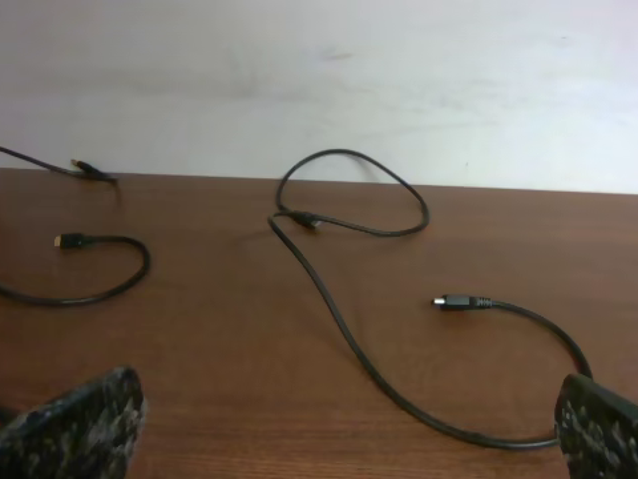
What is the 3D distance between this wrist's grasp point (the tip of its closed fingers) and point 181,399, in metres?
0.247

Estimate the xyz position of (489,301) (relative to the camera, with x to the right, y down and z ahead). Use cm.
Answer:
(15.5, 5.6, 37.7)

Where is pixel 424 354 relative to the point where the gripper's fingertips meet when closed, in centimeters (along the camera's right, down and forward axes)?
(7.6, 5.6, 23.8)

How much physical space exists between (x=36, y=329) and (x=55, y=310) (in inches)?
0.91

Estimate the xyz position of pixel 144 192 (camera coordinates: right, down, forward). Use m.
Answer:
(-0.233, -0.063, 0.603)

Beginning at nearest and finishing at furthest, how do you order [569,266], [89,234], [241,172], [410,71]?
[569,266] < [89,234] < [410,71] < [241,172]

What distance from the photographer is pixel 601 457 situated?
77 mm

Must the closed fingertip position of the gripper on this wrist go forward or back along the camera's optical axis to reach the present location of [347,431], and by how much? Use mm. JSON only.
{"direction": "forward", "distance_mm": 184}

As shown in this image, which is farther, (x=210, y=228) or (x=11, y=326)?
(x=210, y=228)

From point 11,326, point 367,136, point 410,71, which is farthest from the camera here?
point 367,136

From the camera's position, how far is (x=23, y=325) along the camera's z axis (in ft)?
1.235

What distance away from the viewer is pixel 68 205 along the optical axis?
56.8 cm

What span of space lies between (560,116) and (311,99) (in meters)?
0.333

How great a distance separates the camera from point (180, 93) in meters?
0.599

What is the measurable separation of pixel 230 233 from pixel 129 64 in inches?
11.04

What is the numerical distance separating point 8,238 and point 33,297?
5.52 inches

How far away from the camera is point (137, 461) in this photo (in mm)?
268

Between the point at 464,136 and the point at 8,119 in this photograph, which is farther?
the point at 8,119

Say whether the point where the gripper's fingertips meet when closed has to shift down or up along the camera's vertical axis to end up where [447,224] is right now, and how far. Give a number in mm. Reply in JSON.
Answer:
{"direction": "up", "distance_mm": 52}

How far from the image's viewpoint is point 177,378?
1.055 ft

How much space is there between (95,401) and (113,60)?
2.021ft

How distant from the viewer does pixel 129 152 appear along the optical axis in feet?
2.141

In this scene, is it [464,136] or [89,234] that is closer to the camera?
[89,234]

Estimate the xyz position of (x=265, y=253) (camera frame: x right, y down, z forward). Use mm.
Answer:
(-55, 15, 464)

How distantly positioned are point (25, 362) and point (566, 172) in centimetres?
64.8

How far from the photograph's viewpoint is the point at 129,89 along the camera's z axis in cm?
60.6

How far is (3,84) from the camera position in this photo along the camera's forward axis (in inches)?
24.63
